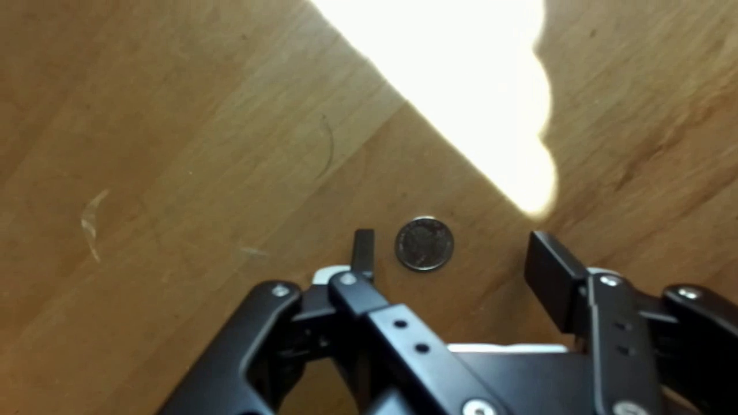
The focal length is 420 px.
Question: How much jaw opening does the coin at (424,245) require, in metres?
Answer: 0.024m

